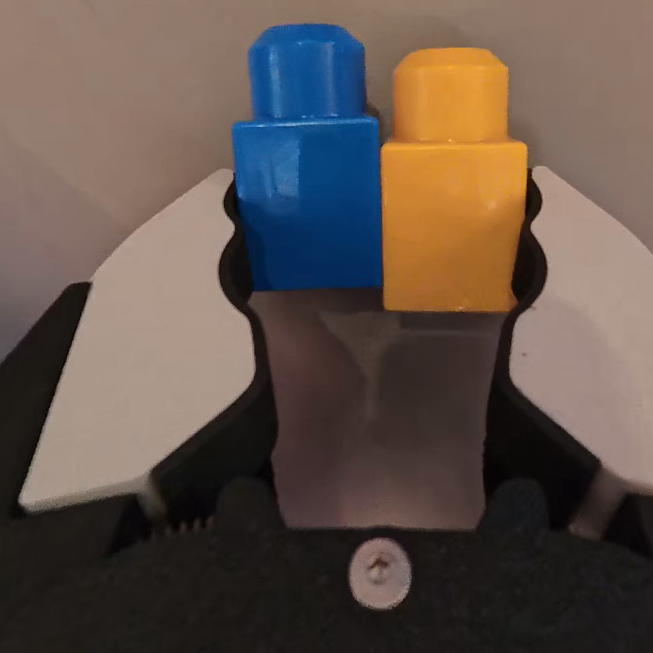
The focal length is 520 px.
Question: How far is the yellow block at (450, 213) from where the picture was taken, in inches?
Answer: 4.3 in

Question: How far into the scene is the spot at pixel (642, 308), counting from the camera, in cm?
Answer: 7.9 cm

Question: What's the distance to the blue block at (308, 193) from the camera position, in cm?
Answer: 11.0 cm

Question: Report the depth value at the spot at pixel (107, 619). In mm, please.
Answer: 56 mm

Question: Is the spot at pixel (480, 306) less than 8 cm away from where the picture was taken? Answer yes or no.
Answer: No

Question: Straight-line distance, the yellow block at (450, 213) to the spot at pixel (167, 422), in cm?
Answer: 6.8 cm

